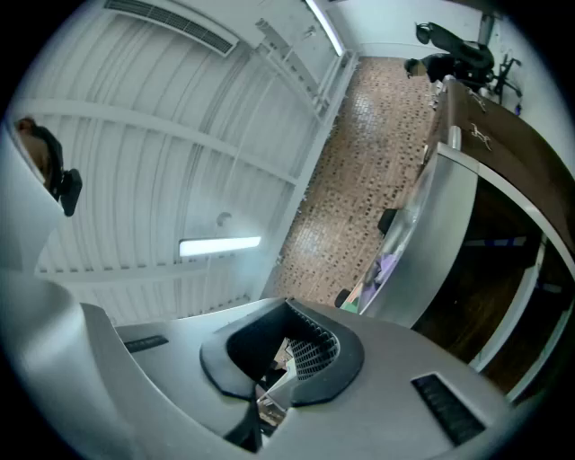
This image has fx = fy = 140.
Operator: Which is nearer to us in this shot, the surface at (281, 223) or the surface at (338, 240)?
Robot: the surface at (338, 240)
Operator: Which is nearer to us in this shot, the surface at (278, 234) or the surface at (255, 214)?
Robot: the surface at (255, 214)
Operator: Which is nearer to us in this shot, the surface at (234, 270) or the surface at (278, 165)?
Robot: the surface at (278, 165)
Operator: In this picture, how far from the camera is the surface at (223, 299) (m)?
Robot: roughly 3.8 m
